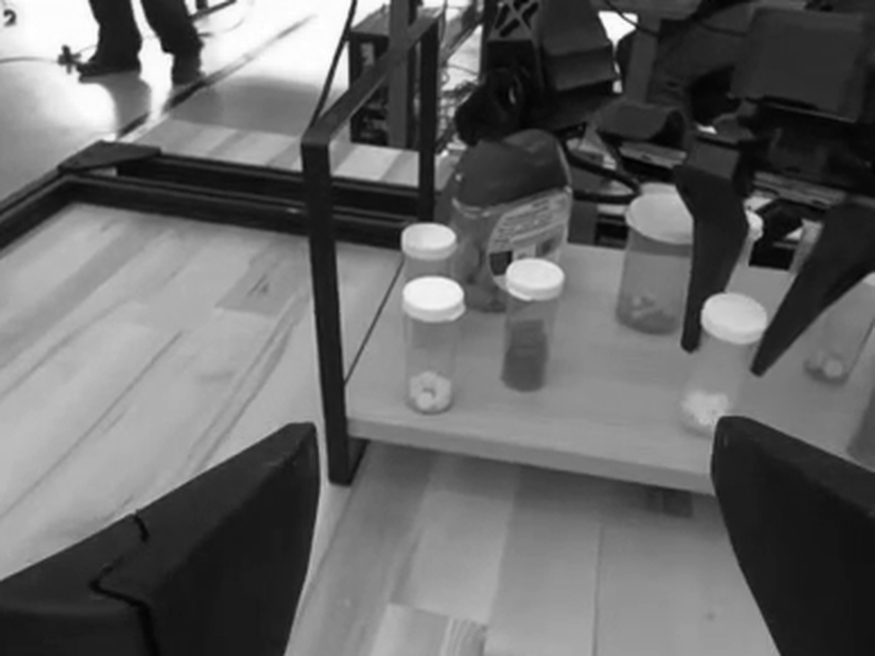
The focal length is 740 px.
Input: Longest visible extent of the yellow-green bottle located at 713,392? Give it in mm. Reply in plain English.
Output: Probably 68 mm.
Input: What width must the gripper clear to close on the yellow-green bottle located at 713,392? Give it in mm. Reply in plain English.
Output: Just about 26 mm.
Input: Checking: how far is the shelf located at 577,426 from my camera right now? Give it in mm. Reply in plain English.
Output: Roughly 344 mm.
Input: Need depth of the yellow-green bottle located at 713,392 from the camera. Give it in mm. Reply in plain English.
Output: Roughly 330 mm.
